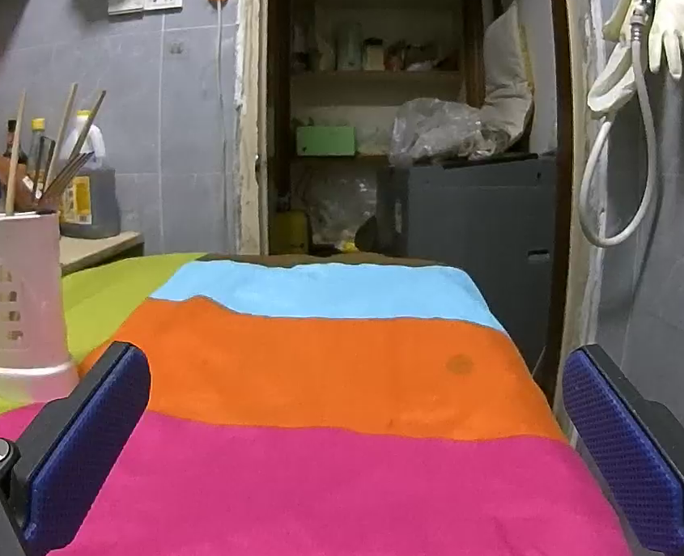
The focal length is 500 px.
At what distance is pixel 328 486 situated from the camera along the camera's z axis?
233mm

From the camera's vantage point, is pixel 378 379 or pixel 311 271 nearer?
pixel 378 379

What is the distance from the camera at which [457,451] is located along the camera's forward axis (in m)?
0.260

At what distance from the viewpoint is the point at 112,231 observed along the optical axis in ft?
2.987

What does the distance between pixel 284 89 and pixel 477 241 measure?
46.93 inches

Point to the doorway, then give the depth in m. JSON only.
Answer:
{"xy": [405, 1], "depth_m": 2.024}

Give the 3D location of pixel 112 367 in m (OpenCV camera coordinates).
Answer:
(-0.047, 0.020, 0.095)

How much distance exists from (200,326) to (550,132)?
1.406m

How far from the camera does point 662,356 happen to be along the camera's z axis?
0.856 meters

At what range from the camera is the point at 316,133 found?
205.5 cm

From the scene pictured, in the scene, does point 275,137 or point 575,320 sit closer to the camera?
point 575,320

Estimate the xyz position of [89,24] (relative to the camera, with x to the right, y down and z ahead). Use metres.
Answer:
(-0.548, -0.518, 0.862)

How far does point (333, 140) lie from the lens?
6.750 feet

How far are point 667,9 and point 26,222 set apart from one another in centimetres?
93.0

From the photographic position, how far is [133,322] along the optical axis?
1.435 feet

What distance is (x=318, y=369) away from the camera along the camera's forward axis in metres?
0.373

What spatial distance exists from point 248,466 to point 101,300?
0.311 m

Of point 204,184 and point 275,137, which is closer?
point 204,184
